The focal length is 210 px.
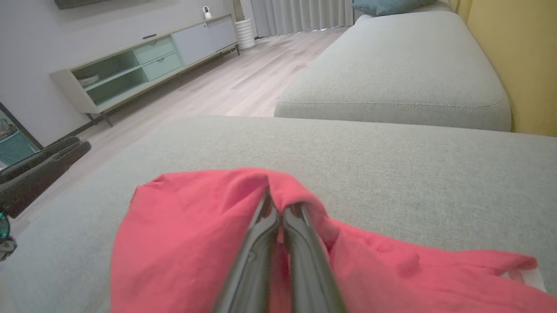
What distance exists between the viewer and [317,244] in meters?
0.069

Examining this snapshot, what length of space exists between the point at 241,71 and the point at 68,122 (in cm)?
163.6

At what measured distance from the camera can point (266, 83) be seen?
5.959ft

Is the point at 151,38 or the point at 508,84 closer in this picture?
the point at 508,84

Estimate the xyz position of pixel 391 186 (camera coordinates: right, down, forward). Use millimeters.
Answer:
(125, 14, 237)

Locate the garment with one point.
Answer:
(182, 234)

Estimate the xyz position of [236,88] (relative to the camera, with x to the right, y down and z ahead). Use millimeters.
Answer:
(-370, -743, 1868)

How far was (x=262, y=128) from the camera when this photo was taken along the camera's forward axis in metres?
0.429

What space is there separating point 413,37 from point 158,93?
2.403 m

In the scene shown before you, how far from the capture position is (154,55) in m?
1.987

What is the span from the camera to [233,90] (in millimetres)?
1846

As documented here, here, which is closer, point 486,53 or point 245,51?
point 486,53

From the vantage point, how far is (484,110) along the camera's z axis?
1.359 feet

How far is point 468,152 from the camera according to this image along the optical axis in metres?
0.262

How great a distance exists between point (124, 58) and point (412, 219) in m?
2.474

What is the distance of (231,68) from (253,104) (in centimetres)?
126.0

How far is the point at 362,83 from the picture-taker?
0.539 m
